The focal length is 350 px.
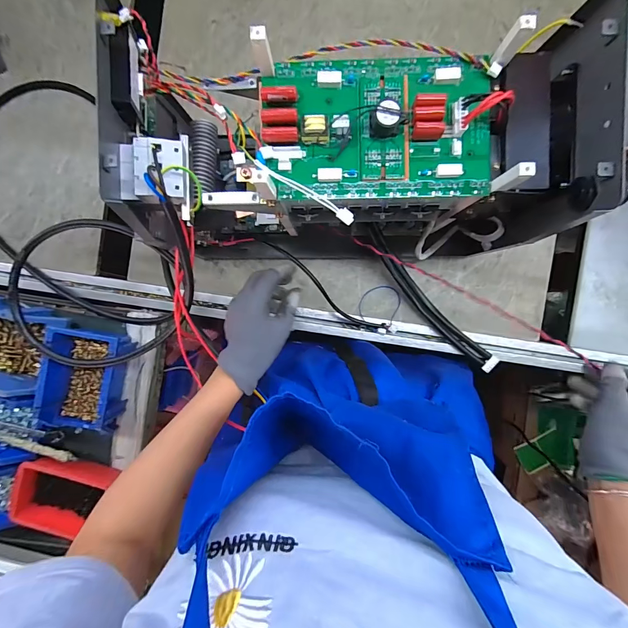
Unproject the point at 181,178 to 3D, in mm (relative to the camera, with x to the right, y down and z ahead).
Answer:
(-127, -130, 332)

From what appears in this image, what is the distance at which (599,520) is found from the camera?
369mm

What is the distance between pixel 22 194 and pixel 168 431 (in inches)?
20.52

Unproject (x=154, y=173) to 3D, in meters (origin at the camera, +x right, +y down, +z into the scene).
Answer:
(-0.143, -0.127, 0.312)

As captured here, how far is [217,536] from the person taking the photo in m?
0.213

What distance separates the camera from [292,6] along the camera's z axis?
1.831ft

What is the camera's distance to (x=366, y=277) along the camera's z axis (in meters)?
0.578

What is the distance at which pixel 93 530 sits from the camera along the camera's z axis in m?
0.322

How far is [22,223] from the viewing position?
0.597 m

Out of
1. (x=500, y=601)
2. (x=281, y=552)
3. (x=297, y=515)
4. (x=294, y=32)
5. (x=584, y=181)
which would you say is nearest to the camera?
(x=500, y=601)

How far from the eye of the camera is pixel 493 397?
1.136 meters

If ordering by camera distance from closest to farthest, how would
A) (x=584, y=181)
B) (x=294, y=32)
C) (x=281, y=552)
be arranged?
(x=281, y=552)
(x=584, y=181)
(x=294, y=32)

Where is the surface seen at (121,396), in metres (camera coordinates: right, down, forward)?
(-0.312, 0.133, 0.574)

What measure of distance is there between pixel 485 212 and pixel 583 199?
6.75 inches

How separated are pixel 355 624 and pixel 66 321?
1.918 feet

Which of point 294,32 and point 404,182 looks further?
point 294,32

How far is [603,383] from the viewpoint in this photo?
419mm

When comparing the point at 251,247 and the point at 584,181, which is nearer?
the point at 584,181

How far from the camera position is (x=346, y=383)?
426 millimetres

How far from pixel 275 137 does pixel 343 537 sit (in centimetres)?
31.9

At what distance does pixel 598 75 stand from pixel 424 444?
34.3 centimetres

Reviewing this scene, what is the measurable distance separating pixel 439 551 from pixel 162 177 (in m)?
0.348

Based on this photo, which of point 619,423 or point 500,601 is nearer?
point 500,601
